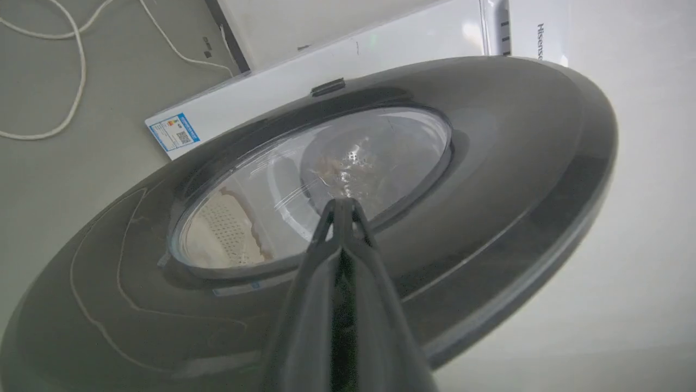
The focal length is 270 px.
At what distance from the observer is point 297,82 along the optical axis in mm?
492

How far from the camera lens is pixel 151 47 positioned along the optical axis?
652 millimetres

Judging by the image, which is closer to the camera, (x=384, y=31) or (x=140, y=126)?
(x=384, y=31)

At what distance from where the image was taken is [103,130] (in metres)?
0.524

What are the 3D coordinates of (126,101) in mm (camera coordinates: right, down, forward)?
(-496, -199, 578)

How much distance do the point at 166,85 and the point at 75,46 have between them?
0.643 feet

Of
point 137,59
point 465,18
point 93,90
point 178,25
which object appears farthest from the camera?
point 178,25

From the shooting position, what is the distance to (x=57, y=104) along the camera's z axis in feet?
1.500

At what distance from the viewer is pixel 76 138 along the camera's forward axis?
0.479 metres

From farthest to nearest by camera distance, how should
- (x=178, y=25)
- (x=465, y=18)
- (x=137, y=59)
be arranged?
1. (x=178, y=25)
2. (x=137, y=59)
3. (x=465, y=18)

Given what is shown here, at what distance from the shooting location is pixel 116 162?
54.1 cm

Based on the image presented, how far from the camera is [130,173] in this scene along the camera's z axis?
0.565m

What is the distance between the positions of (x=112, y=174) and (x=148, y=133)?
0.133 m

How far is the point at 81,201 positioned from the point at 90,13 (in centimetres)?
40.6

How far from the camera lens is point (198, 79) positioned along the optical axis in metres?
0.781

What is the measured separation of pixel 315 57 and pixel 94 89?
465 millimetres

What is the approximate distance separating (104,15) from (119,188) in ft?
1.283

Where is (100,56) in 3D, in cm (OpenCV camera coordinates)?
(-52.6, -28.6, 53.7)

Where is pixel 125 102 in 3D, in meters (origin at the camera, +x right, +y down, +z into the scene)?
(-0.496, -0.197, 0.575)

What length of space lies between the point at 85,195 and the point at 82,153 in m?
0.082

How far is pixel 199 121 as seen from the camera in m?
0.578

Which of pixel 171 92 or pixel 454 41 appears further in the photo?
pixel 171 92

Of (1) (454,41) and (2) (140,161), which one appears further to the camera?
(2) (140,161)
